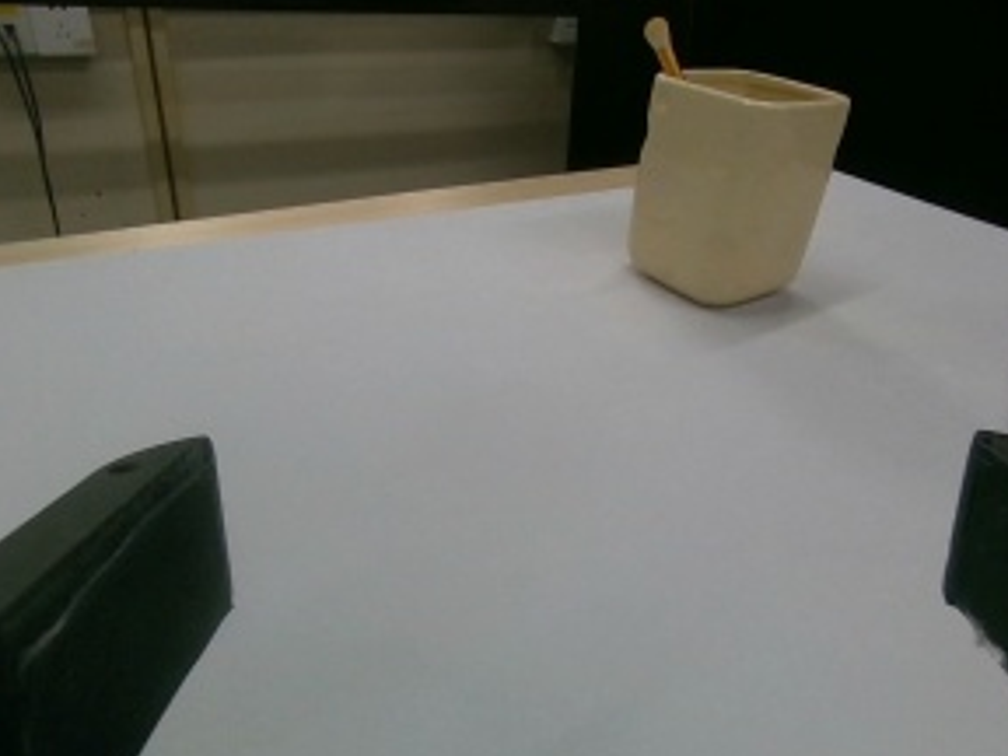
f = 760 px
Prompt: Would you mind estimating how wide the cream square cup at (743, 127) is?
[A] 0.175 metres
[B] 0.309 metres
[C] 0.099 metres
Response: C

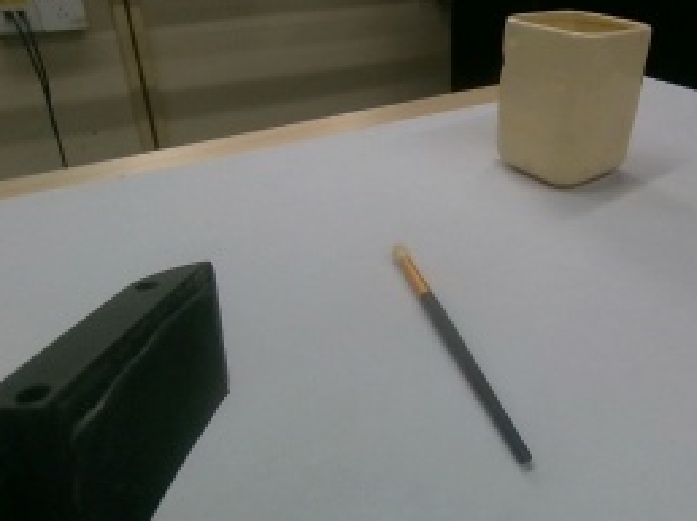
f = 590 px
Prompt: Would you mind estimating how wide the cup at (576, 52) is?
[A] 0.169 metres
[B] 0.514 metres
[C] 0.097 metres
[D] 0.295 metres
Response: C

